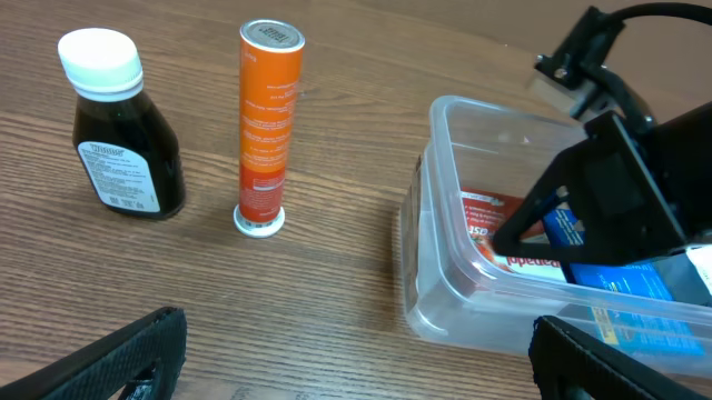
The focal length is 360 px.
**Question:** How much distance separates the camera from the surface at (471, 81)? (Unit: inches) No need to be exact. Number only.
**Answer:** 18

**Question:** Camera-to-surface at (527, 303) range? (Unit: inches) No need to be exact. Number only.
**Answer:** 6

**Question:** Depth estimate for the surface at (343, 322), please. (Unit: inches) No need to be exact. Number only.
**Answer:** 9

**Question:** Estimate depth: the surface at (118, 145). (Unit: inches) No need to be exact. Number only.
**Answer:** 7

